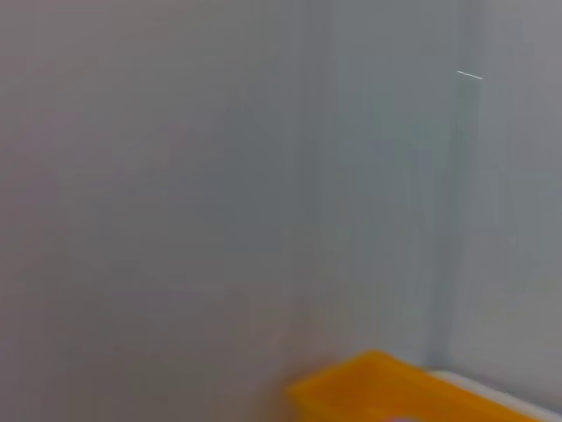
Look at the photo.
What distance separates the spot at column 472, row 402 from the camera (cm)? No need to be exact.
47 cm
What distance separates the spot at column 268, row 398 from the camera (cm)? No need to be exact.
47 cm
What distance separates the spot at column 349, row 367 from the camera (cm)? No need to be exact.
50 cm
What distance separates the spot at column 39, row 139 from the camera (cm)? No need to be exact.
27 cm
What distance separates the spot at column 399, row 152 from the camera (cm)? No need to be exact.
61 cm
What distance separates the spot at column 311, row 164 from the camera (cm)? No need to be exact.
46 cm
